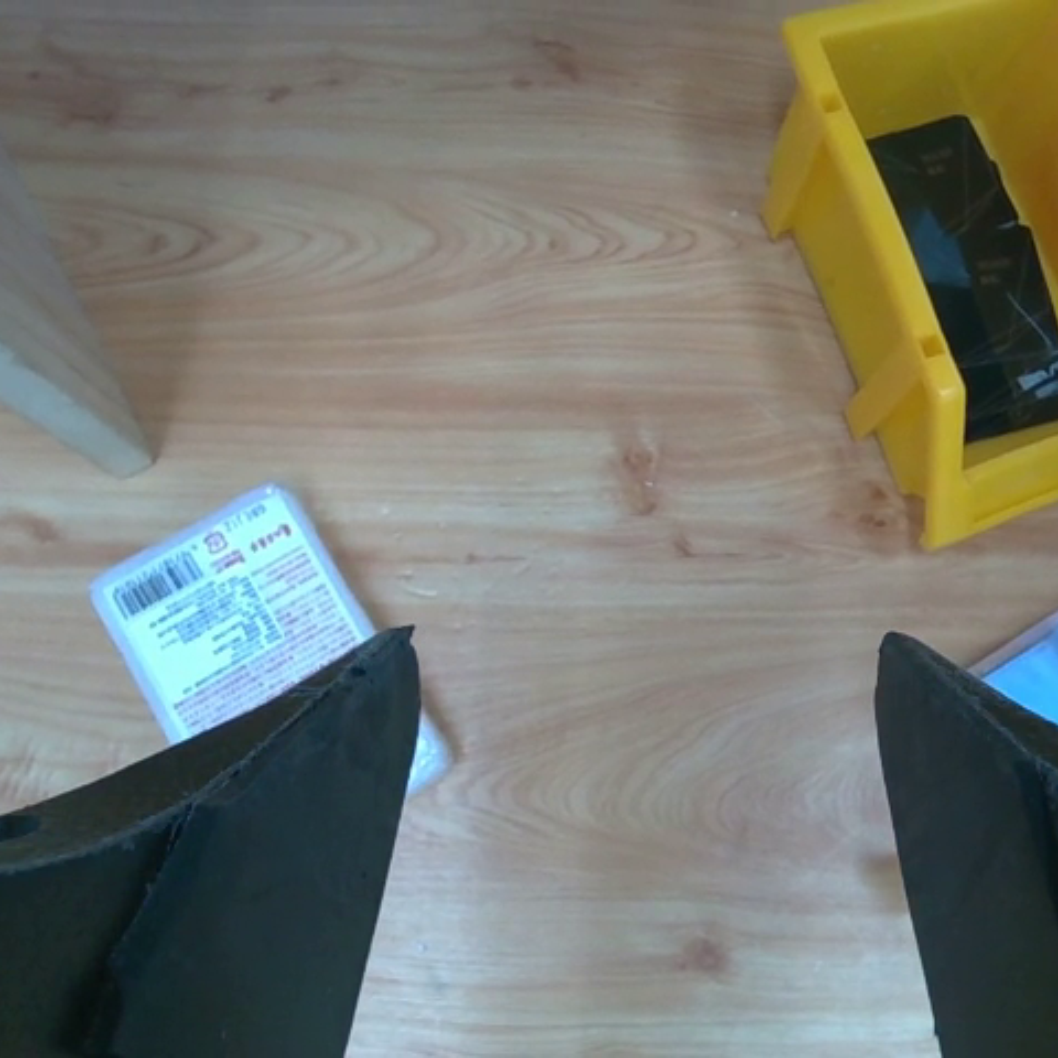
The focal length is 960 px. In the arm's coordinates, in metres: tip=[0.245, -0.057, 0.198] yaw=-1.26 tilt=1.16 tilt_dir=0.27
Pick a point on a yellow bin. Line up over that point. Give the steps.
Yellow bin: pixel (1023, 65)
Spot straight below the gripper: (595, 731)
Error right in the picture ≈ 0.155 m
Error up in the picture ≈ 0.250 m
Picture right, in the arm's axes = (cos(yaw), sin(yaw)) = (cos(-1.26), sin(-1.26)) = (0.306, -0.952)
Picture up, in the arm's axes = (-sin(yaw), cos(yaw)) = (0.952, 0.306)
Move = error right * picture right + error up * picture up = 0.155 * (0.306, -0.952) + 0.250 * (0.952, 0.306) = (0.285, -0.071) m
Goal = tip + move = (0.245, -0.057) + (0.285, -0.071) = (0.530, -0.128) m
Length of the move = sqrt(0.285^2 + (-0.071)^2) = 0.294 m
Already lined up (within 0.02 m)? 0.294 >= 0.02, so no
